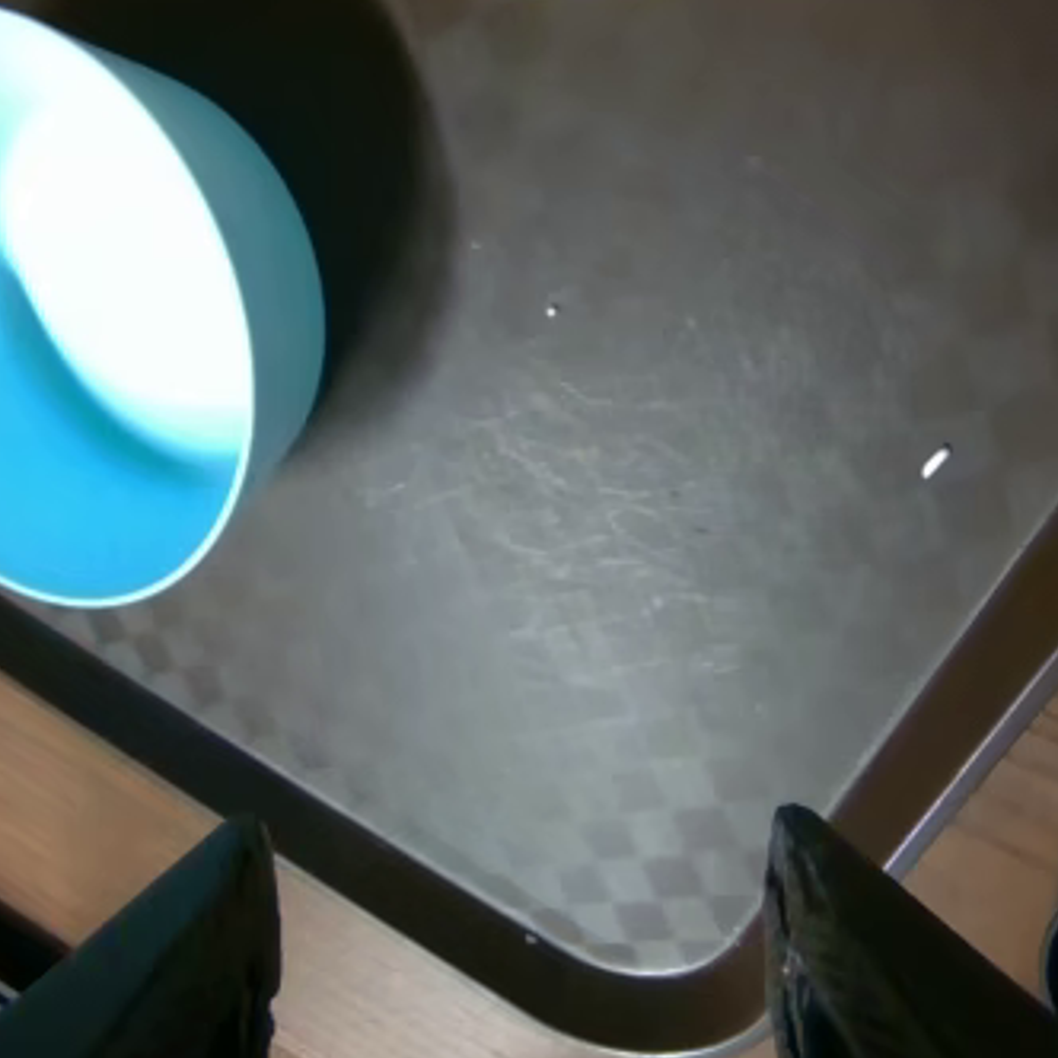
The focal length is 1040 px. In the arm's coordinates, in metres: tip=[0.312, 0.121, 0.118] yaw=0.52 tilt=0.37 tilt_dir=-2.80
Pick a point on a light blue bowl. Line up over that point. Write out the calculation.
Light blue bowl: at (52, 250)
Going straight down, the gripper lands at: (737, 482)
Offset right in the picture ≈ -0.169 m
Offset up in the picture ≈ 0.039 m
Picture right, in the arm's axes = (cos(yaw), sin(yaw)) = (cos(0.52), sin(0.52)) = (0.868, 0.497)
Picture up, in the arm's axes = (-sin(yaw), cos(yaw)) = (-0.497, 0.868)
Move = offset right × picture right + offset up × picture up = -0.169 × (0.868, 0.497) + 0.039 × (-0.497, 0.868) = (-0.166, -0.050) m
Target = tip + move = (0.312, 0.121) + (-0.166, -0.050) = (0.146, 0.071) m
Distance to move = √((-0.166)² + (-0.050)²) = 0.173 m
Lined up already (within 0.02 m)? 0.173 ≥ 0.02, so no
